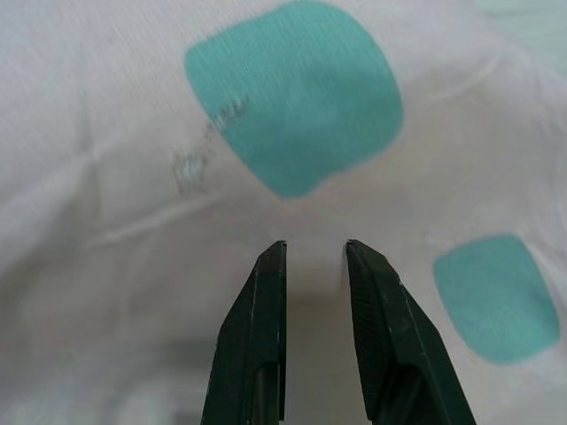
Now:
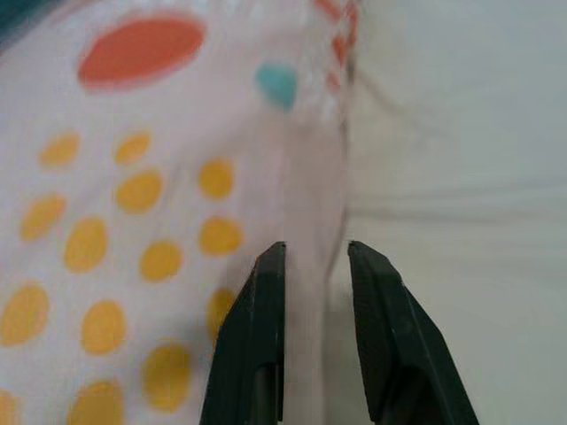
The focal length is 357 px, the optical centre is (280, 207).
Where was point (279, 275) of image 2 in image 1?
on the gripper
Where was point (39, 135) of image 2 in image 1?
out of view
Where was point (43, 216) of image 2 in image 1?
out of view
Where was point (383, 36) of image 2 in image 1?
out of view
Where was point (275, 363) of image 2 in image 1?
on the gripper
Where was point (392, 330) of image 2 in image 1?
on the gripper
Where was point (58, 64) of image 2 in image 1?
out of view
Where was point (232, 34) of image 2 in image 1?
out of view
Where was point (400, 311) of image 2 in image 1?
on the gripper
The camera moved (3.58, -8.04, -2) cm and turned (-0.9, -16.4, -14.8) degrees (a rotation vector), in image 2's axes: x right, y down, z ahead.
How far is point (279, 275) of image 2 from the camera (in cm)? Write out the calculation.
Match in image 1: it moves with the camera, so can't triangulate
Estimated depth ≈ 8.6 cm
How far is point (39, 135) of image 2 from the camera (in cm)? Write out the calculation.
Match in image 1: out of view, so can't triangulate
Estimated depth ≈ 14.2 cm
